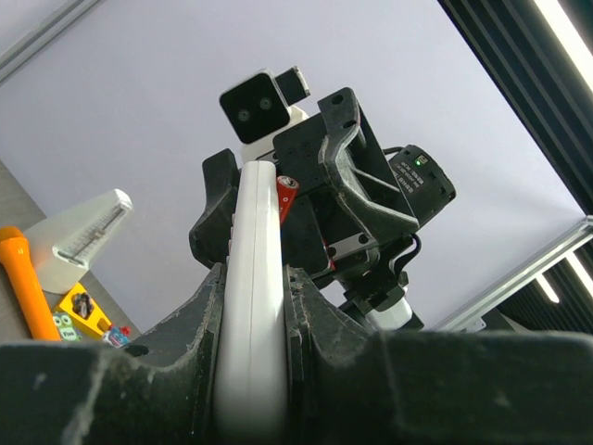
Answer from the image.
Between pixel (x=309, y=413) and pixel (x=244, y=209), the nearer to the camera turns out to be pixel (x=309, y=413).
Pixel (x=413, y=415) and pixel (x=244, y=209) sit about 0.118 metres from each other.
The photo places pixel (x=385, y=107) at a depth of 0.871 metres.
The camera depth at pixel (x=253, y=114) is 0.291 metres.
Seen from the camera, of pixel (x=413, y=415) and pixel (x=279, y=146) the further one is pixel (x=279, y=146).
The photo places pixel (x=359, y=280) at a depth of 0.347 metres.
